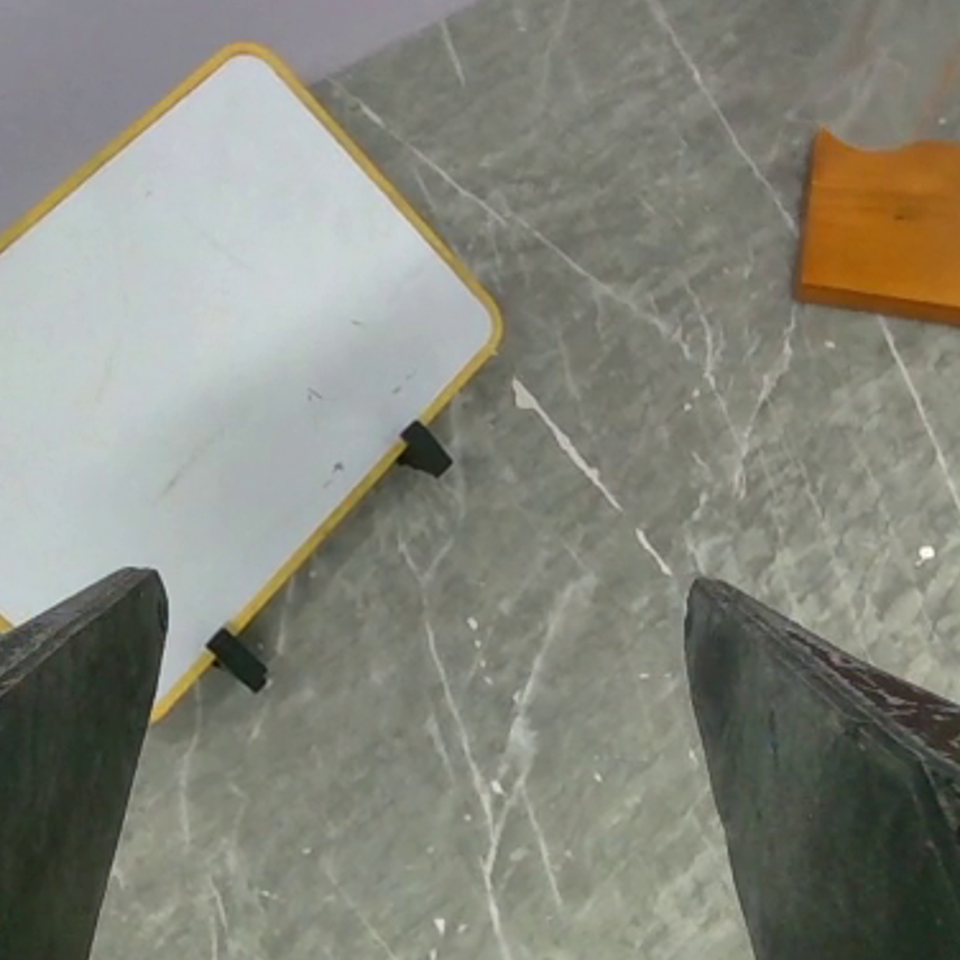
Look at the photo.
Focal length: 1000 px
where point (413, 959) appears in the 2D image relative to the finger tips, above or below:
Below
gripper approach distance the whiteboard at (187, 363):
28 centimetres
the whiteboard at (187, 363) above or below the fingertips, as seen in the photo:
Above
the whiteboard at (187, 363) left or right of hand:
Left
